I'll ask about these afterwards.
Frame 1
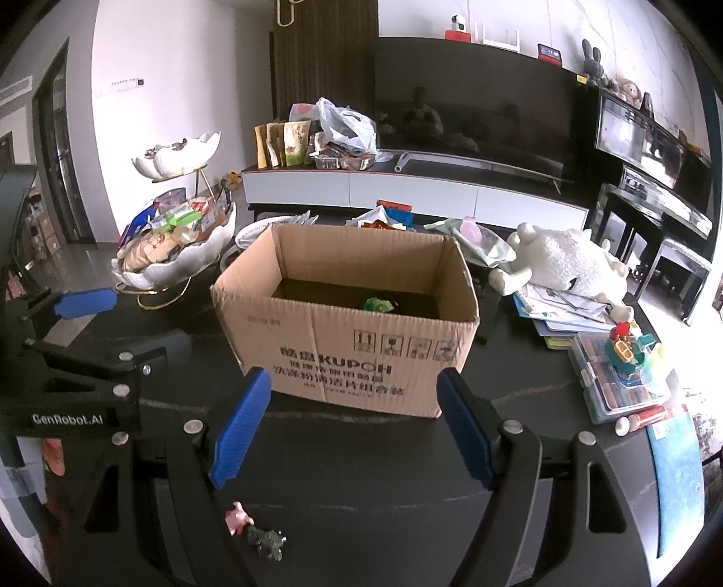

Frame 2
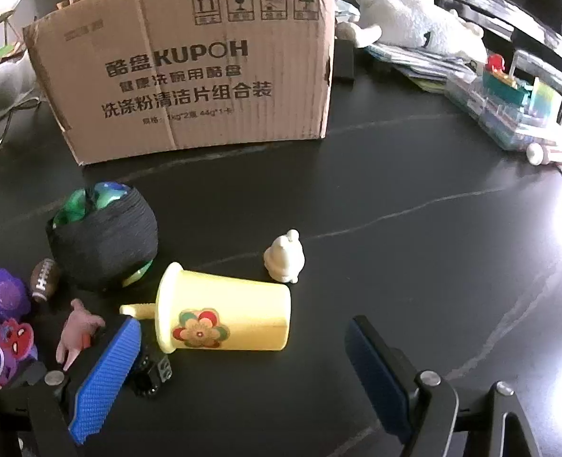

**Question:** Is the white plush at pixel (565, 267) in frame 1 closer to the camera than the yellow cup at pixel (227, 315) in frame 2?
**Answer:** No

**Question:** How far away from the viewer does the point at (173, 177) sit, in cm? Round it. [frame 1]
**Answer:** About 42 cm

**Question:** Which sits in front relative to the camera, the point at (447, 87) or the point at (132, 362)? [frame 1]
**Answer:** The point at (132, 362)

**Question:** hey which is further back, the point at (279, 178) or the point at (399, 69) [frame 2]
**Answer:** The point at (399, 69)

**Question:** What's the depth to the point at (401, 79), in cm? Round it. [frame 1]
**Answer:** About 115 cm

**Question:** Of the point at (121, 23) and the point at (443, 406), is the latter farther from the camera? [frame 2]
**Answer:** No

